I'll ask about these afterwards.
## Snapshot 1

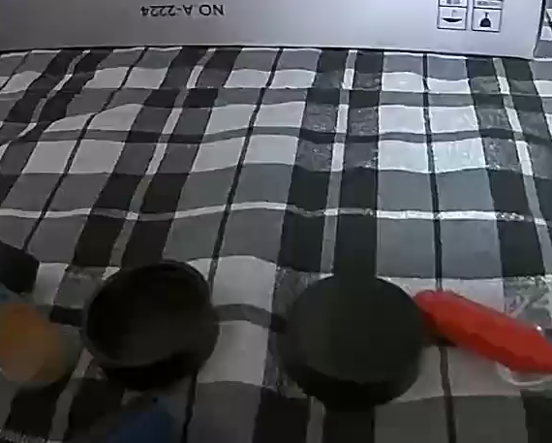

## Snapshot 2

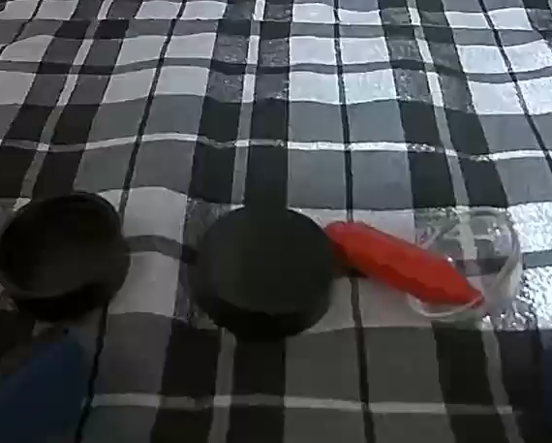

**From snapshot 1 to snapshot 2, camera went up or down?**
Down.

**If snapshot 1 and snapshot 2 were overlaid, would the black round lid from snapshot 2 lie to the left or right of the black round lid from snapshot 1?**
Left.

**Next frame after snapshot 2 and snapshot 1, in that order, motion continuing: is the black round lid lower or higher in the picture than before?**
Lower.

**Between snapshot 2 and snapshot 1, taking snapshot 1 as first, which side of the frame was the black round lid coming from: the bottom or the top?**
The bottom.

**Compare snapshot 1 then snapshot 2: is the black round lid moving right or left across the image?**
Left.

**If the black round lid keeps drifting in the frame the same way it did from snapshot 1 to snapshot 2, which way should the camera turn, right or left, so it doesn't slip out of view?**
Left.

